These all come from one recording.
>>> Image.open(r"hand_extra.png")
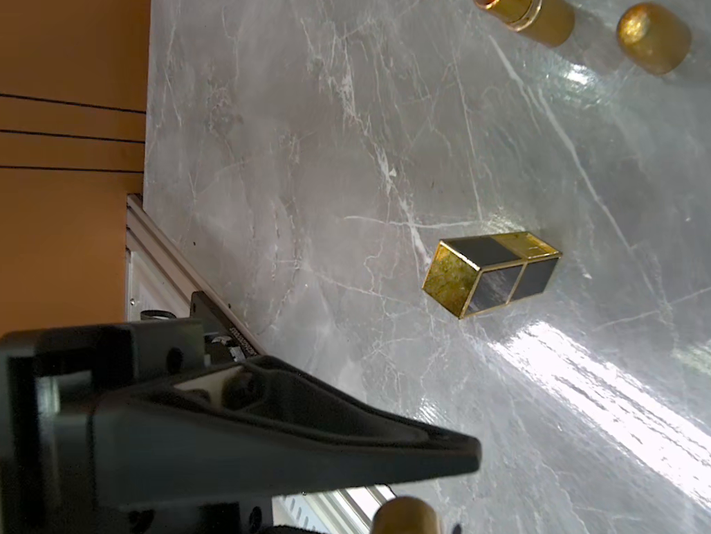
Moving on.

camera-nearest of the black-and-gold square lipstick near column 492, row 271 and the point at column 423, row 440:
point at column 423, row 440
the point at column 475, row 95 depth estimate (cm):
25.3
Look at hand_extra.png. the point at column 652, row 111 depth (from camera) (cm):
18.9
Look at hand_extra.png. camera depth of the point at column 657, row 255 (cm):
19.0
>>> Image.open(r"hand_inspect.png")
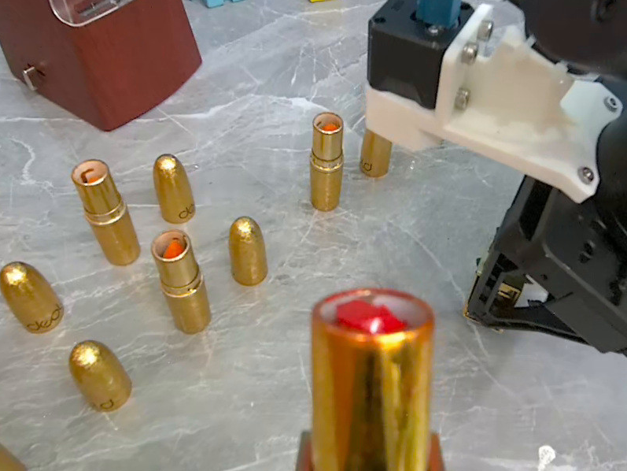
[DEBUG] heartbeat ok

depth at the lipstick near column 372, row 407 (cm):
6.7
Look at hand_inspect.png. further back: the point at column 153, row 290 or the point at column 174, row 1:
point at column 174, row 1
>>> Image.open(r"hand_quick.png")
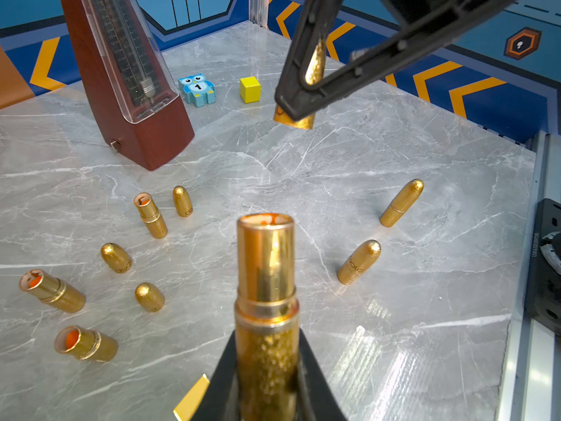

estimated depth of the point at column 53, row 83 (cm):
41.3
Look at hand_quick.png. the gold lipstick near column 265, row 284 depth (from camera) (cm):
6.1
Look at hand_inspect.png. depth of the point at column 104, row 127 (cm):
35.9
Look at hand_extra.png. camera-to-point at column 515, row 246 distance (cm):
21.0
